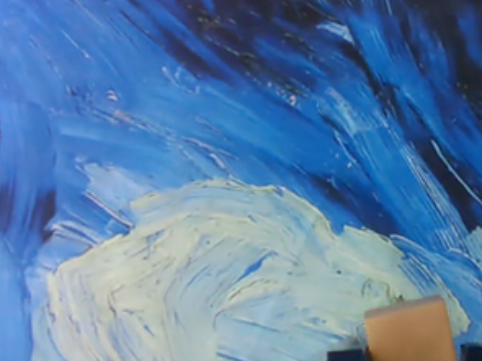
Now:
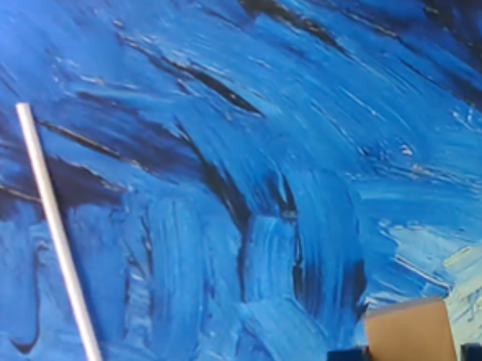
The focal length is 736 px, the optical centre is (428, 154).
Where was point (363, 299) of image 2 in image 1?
[50, 225]
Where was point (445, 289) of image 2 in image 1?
[127, 228]
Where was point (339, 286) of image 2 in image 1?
[29, 210]
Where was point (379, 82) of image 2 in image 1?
[97, 28]
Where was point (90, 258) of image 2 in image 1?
out of view
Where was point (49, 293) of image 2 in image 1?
out of view
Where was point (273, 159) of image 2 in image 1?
out of view
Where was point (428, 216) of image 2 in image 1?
[123, 159]
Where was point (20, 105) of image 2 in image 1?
out of view
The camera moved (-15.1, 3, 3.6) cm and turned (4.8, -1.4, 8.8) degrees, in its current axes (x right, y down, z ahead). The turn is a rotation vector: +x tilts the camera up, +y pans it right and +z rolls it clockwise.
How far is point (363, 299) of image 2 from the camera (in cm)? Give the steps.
Match in image 1: (50, 225)
Lens distortion: small
Corrected for the turn = (50, 225) rotated by (-4.8, 1.4, -8.8) degrees = (87, 343)
Parallax in x = 87 - 363 = -276 px
Pixels from centre = 87 - 428 = -341 px
Depth = (focal length * move right - pixels from centre * move ahead) / parallax = (736 * (-15.1) - (-341) * 3.6) / (-276) = (-11113.6 - (-1227.6)) / (-276) = -9886 / (-276) = 35.8 cm
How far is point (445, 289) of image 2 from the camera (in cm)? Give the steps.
Match in image 1: (127, 228)
Lens distortion: small
Corrected for the turn = (127, 228) rotated by (-4.8, 1.4, -8.8) degrees = (163, 334)
Parallax in x = 163 - 445 = -282 px
Pixels from centre = 163 - 428 = -265 px
Depth = (focal length * move right - pixels from centre * move ahead) / parallax = (736 * (-15.1) - (-265) * 3.6) / (-282) = (-11113.6 - (-954)) / (-282) = -10159.6 / (-282) = 36.0 cm
